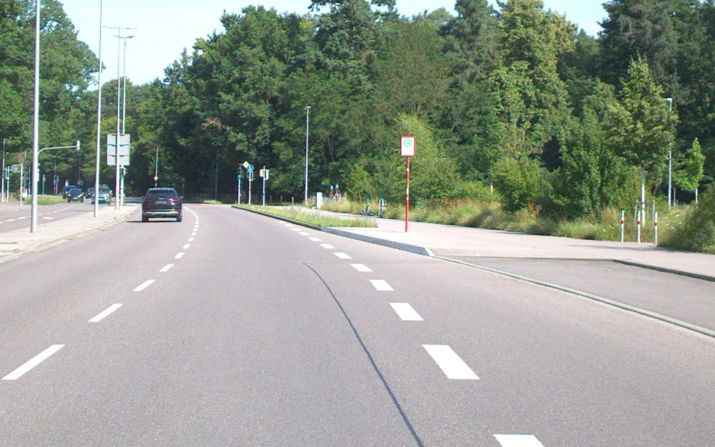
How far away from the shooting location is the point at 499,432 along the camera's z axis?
10413 millimetres

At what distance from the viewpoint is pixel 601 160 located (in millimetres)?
60856

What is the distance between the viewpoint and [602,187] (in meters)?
60.8

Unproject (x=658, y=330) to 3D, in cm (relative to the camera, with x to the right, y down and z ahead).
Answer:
(320, 113, 1814)

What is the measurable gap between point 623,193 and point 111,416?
5090 cm

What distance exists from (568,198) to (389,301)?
1654 inches

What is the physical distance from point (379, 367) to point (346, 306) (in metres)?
6.81

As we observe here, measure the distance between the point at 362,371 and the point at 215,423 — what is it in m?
3.25

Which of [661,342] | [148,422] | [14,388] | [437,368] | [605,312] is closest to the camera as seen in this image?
[148,422]

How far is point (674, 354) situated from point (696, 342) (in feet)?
4.40

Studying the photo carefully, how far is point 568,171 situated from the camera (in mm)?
62517

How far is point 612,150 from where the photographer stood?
6133 centimetres

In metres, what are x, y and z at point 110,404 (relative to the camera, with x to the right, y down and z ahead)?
(-1.72, 1.25, 11.74)

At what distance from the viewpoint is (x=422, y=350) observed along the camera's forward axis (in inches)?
610

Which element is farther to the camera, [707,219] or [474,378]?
[707,219]

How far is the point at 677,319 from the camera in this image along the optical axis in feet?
64.3

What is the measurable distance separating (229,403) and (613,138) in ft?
166

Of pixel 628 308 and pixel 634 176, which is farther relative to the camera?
pixel 634 176

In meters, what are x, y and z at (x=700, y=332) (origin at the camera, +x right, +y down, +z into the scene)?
(3.62, 1.15, 18.03)

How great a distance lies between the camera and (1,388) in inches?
495

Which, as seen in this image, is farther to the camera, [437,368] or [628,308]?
[628,308]

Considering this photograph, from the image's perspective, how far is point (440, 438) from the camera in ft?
33.3

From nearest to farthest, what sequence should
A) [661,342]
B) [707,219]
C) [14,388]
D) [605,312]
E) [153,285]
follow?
[14,388]
[661,342]
[605,312]
[153,285]
[707,219]
